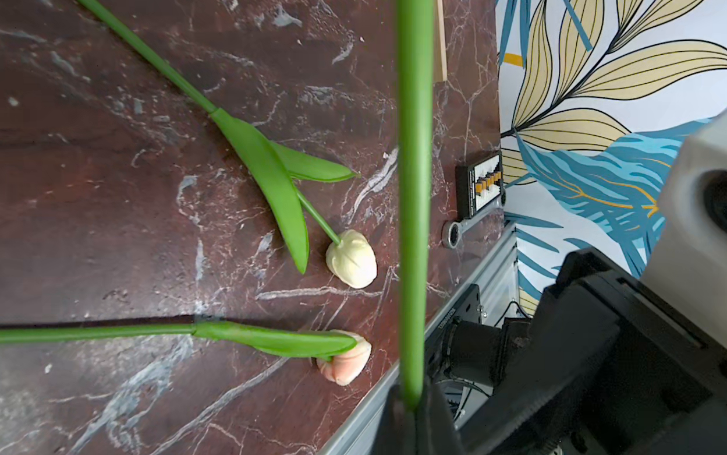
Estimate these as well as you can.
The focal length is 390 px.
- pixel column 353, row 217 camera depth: 34.6 cm
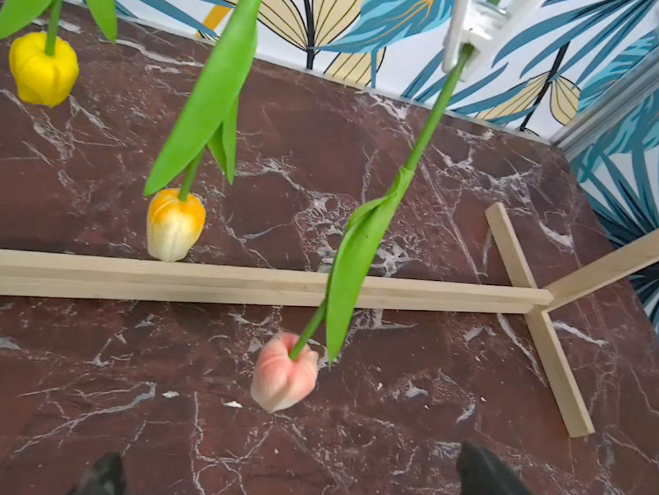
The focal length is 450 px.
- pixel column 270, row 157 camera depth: 50.4 cm
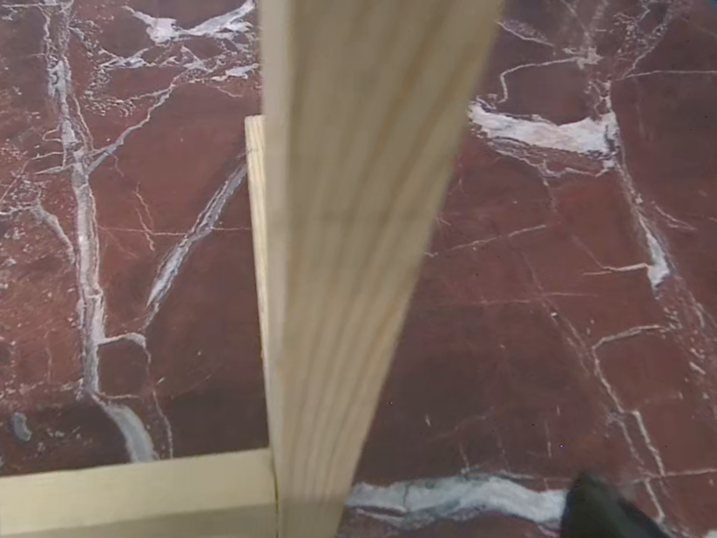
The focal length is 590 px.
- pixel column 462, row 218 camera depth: 24.7 cm
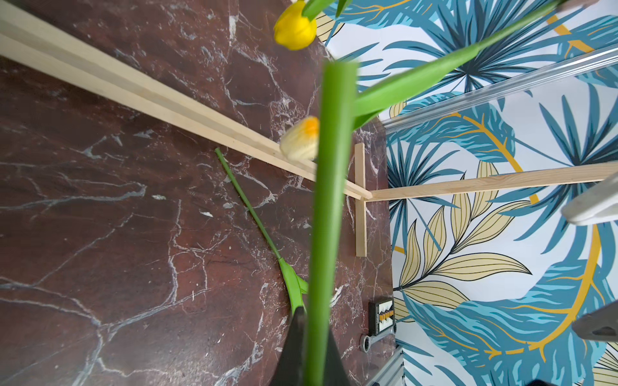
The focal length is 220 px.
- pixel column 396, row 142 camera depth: 85.1 cm
